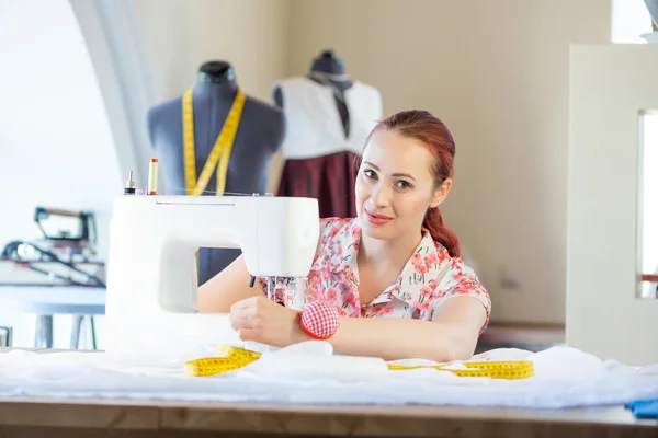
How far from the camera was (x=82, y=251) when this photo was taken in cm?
374

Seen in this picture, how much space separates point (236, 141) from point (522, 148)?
2.65 metres

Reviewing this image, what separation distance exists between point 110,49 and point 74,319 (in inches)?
44.5

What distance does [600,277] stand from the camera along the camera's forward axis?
11.7ft

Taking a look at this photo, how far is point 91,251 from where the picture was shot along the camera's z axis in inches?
149

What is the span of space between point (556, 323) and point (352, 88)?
87.5 inches

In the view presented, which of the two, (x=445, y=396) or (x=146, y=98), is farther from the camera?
(x=146, y=98)

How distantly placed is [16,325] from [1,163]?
0.71 m

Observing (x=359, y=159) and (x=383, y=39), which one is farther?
(x=383, y=39)

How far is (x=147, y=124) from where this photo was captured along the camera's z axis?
3.58m

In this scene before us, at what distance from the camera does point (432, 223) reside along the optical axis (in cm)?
212

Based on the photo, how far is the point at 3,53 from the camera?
12.3 feet

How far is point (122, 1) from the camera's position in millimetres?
3764

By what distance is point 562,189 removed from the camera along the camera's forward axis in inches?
221

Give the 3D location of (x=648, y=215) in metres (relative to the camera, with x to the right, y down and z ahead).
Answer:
(1.23, -0.01, 3.58)

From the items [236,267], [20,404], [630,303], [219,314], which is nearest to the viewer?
[20,404]

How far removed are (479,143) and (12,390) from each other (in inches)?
189

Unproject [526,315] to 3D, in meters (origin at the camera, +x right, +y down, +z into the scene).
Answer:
(1.20, 0.59, 5.63)

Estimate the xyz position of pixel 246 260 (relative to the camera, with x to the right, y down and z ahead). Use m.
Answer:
(-0.15, 0.07, 1.66)

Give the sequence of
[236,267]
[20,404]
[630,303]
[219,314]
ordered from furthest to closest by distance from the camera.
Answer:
1. [630,303]
2. [236,267]
3. [219,314]
4. [20,404]

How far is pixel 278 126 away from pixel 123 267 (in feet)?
6.56

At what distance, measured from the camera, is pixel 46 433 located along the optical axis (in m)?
1.10

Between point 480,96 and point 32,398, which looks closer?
point 32,398
